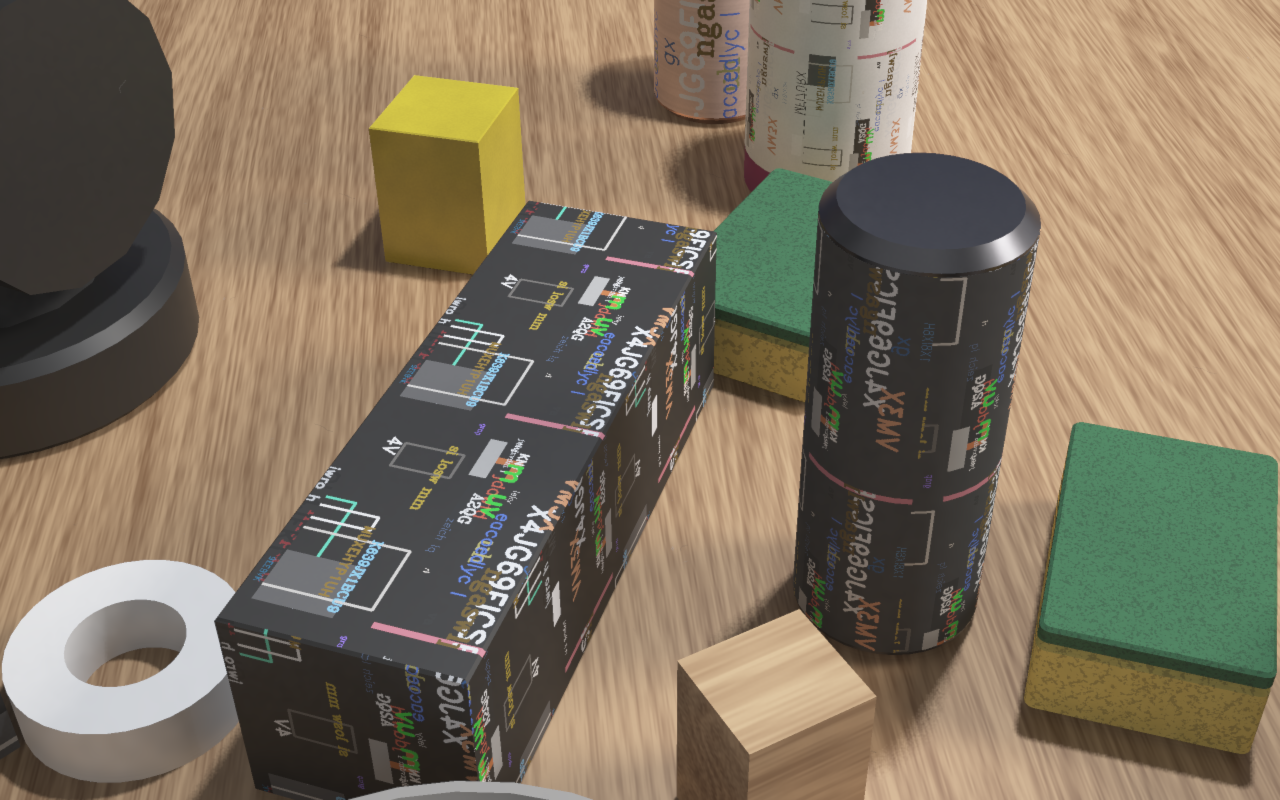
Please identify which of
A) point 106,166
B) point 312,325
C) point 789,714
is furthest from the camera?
point 312,325

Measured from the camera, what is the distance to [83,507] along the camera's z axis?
0.498 m

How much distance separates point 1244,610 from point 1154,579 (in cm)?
2.3

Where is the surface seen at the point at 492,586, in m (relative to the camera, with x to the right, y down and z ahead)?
(-0.035, 0.044, 0.380)

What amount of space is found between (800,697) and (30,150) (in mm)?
281

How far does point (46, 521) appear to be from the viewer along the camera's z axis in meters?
0.493

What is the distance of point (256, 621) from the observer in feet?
1.218

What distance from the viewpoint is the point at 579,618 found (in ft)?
1.429

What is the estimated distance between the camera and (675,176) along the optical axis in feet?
2.154

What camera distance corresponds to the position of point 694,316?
0.498 m

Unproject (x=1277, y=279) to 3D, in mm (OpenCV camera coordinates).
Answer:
(237, -45, 592)

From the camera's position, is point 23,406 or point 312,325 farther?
point 312,325

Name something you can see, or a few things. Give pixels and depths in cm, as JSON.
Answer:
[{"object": "can", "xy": [908, 395], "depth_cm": 38.5}, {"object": "block", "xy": [772, 718], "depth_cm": 36.3}]

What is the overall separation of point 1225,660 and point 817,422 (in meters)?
0.118

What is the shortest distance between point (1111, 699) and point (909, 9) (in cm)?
27.9

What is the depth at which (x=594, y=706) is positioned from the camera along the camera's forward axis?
1.418 ft

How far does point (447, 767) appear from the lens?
0.377 m

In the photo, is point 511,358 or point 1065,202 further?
point 1065,202
